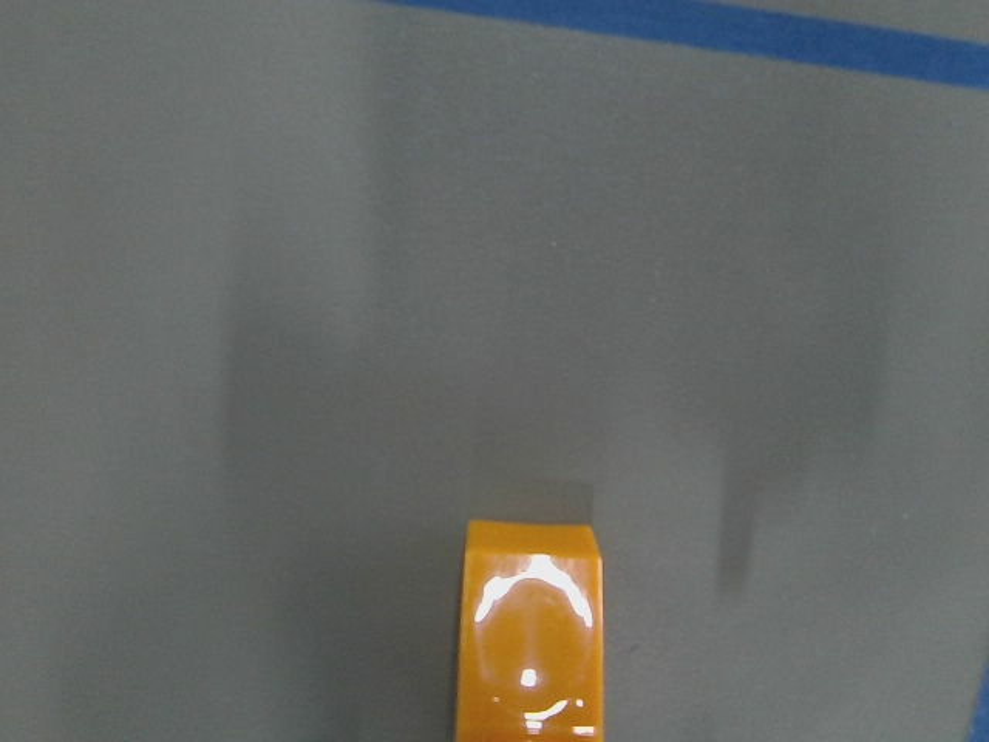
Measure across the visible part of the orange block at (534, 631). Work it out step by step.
Real size ≈ 3.1 cm
Edges: (461, 631), (601, 631)
Apparent size = 601 - 461 = 140 px
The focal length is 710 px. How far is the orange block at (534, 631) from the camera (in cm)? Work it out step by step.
Depth = focal length · real size / apparent size = 710 · 3.1 / 140 = 15.7 cm
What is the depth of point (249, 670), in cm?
18.8
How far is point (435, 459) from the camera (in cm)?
17.9
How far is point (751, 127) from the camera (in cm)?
16.6
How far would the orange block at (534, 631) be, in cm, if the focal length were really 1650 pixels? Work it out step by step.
Depth = focal length · real size / apparent size = 1650 · 3.1 / 140 = 36.5 cm
